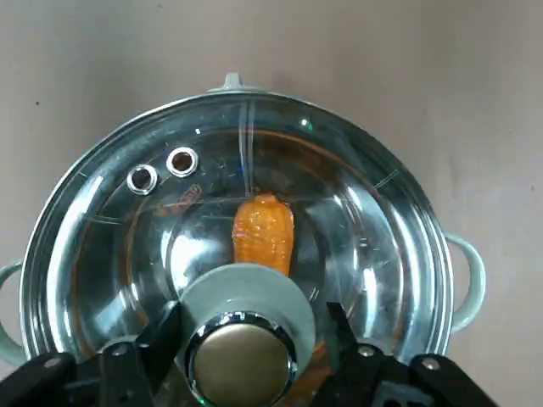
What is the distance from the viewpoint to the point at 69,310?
19.2 cm

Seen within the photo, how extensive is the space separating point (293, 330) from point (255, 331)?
22 millimetres

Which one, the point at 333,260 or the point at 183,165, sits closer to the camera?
the point at 183,165

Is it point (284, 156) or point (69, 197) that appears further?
point (284, 156)

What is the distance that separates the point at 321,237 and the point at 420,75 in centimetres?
20.1

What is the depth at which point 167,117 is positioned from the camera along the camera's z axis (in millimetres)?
187

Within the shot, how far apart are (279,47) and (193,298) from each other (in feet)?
0.838

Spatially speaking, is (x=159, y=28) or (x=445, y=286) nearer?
(x=445, y=286)

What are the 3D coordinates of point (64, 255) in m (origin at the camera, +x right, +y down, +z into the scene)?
(-0.119, 0.027, 0.185)

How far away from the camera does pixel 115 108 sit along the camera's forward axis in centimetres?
30.1

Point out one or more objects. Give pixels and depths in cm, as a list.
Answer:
- orange corn [263, 233]: 24.2 cm

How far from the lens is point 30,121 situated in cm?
29.6

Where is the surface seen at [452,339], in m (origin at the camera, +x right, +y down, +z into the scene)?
(0.193, 0.141, 0.350)

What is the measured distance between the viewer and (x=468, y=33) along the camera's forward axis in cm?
31.9

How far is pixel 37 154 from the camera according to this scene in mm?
300

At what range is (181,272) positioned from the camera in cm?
25.4

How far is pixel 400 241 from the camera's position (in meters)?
0.205

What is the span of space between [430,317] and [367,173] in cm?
9.7
